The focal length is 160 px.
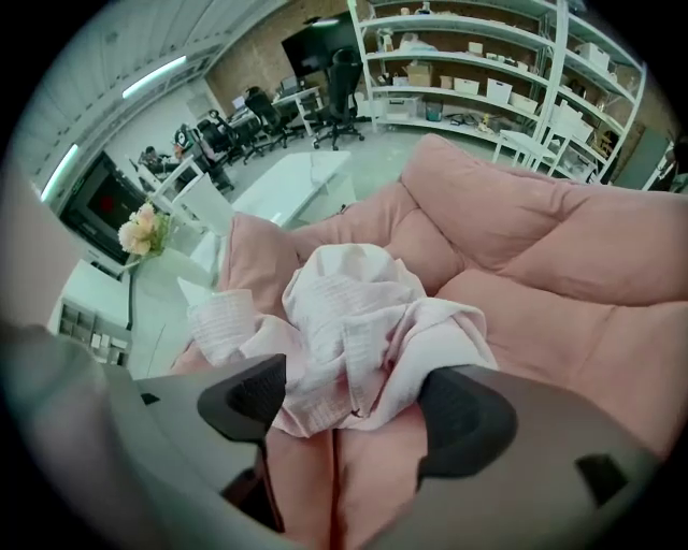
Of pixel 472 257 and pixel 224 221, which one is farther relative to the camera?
pixel 224 221

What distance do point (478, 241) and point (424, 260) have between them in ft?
0.410

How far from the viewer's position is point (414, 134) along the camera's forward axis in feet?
5.629

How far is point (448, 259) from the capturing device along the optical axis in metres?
0.335

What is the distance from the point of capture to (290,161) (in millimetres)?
867

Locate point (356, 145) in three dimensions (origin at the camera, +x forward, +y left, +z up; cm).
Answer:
(182.4, -13.2, 174.2)

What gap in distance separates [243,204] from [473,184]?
976mm

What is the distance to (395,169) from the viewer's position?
1.416 m

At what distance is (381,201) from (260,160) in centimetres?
323.9

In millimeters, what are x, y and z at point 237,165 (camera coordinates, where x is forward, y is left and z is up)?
(2771, 2410, 2424)

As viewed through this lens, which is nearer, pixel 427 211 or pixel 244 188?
pixel 427 211

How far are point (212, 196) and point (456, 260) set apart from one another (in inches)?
34.75

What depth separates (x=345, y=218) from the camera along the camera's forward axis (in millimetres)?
500

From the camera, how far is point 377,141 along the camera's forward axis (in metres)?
1.779

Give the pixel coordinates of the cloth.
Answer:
[349,306]

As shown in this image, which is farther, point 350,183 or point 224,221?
point 350,183

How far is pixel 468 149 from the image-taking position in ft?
4.533

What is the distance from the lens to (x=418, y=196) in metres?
0.397
